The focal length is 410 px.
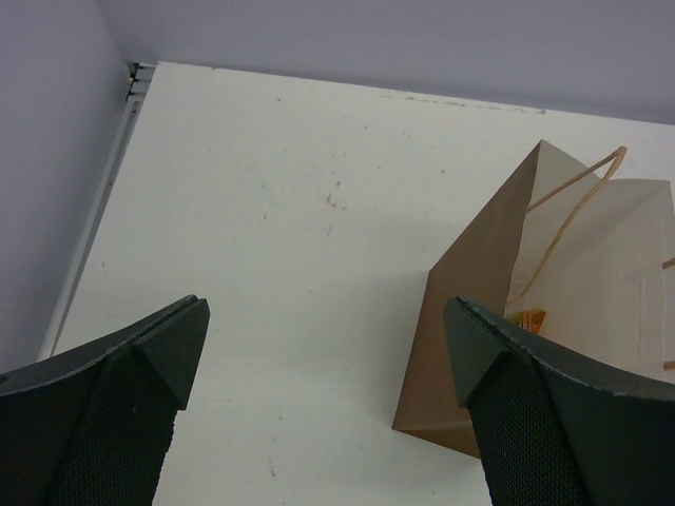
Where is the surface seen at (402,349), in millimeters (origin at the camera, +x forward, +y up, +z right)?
(507, -115, 72)

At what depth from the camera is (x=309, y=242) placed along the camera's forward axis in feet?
1.827

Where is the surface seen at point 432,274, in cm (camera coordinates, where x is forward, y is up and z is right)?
(52.3, -2.3, 11.3)

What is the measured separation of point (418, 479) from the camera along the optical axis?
447mm

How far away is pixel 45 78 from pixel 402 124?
0.486 metres

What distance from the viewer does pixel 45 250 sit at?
0.515 meters

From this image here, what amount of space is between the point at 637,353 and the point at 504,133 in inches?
18.94

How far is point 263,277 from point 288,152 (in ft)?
0.672

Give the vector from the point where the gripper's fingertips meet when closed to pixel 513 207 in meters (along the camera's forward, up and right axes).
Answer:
(0.164, 0.062, 0.137)

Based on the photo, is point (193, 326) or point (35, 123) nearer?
point (193, 326)

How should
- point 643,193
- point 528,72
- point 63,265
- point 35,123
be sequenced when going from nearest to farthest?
point 643,193
point 35,123
point 63,265
point 528,72

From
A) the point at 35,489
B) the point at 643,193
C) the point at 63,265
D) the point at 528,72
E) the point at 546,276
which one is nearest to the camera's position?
the point at 35,489

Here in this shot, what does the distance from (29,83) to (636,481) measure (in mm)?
617

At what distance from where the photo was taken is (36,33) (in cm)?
47.2

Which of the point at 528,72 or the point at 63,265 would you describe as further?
the point at 528,72

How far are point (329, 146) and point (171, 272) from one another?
295 mm

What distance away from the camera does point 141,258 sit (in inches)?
20.70

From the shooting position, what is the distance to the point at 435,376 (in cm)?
37.7

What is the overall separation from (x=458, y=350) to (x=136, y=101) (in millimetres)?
691

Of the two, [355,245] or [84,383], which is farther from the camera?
[355,245]

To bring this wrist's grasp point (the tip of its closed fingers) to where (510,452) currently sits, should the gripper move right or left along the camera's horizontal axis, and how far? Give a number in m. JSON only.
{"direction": "right", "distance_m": 0.049}

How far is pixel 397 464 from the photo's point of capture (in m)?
0.451

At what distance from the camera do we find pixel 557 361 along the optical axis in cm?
8.9

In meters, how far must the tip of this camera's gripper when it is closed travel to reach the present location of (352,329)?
0.370

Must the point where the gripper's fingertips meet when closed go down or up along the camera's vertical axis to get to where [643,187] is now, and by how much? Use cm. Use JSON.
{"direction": "up", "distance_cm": 7.7}

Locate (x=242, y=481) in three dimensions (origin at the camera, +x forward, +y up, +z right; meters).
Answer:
(0.431, -0.238, -0.108)

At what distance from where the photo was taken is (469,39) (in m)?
0.612
